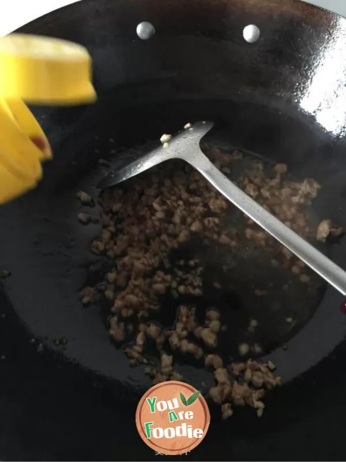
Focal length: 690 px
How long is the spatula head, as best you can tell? 9.5 cm
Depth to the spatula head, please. 49.5 cm
